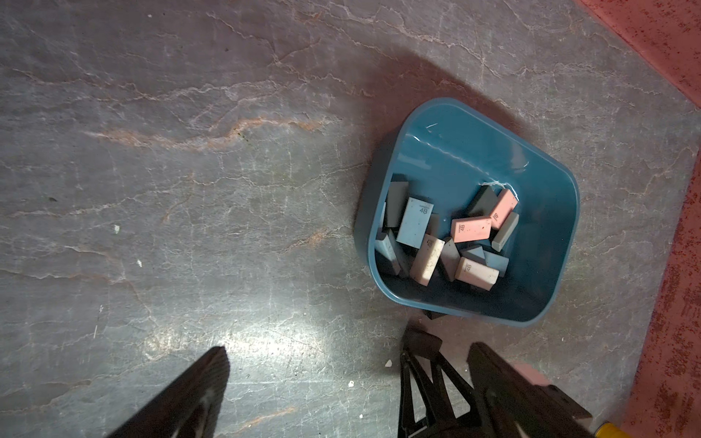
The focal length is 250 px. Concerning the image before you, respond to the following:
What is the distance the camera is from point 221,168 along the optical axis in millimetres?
207

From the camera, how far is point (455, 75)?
0.276m

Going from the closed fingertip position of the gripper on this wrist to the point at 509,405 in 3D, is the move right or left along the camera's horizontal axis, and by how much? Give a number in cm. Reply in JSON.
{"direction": "right", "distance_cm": 4.7}

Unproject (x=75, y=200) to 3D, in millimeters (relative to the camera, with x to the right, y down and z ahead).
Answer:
(-198, -12, 177)

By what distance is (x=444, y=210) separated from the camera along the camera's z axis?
288 millimetres

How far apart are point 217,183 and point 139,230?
0.219 ft

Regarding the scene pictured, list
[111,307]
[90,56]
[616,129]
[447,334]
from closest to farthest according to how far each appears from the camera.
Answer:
[90,56] < [111,307] < [447,334] < [616,129]

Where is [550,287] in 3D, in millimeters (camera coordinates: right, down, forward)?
(229, 74, 278)

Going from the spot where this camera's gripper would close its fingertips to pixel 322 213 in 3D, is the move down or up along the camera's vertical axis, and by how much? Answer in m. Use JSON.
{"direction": "up", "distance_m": 0.054}

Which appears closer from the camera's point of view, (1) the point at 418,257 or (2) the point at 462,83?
(1) the point at 418,257

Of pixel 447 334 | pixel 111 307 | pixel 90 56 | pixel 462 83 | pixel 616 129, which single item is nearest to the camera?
pixel 90 56

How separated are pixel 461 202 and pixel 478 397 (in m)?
0.239

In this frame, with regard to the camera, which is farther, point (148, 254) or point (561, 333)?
point (561, 333)

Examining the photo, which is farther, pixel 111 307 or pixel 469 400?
pixel 469 400

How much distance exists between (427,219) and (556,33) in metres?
0.309

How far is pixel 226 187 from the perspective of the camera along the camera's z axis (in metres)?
0.210

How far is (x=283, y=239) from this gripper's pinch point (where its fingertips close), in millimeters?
152

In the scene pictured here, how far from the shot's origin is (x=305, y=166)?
23.1 centimetres

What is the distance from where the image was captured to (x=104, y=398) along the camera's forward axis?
0.646 ft

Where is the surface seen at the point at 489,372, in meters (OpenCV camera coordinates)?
(0.047, 0.048, 0.082)

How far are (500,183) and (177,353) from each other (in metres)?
0.385

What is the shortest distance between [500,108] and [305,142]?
0.814ft

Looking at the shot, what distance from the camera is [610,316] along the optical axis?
17.57 inches

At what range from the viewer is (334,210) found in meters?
0.245

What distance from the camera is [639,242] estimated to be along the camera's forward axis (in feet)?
1.474

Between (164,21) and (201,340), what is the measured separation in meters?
0.242

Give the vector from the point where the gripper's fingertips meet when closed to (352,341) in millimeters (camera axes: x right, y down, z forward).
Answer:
(5, 77, 174)
